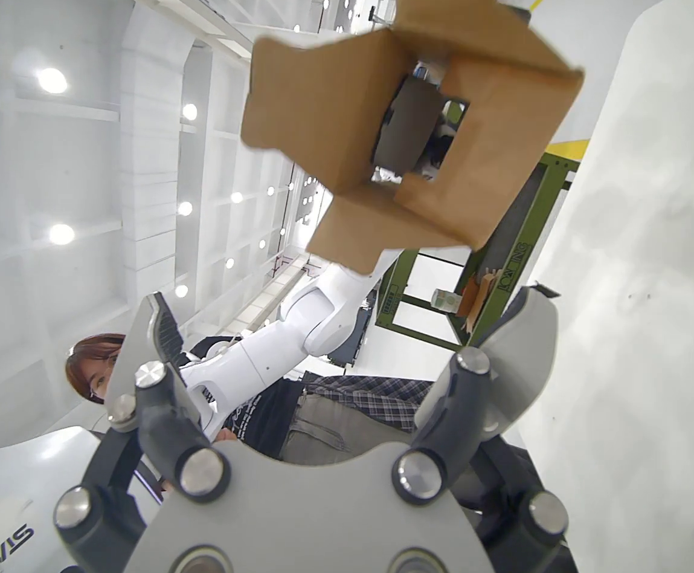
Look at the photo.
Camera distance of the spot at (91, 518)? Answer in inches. 2.1 inches
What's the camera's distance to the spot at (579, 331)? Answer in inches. 14.4 inches
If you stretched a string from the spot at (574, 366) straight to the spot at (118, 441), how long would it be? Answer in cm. 44.9 centimeters
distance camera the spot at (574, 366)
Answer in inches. 14.2 inches
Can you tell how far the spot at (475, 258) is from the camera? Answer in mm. 1145 millimeters
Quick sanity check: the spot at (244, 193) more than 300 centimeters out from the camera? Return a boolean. true
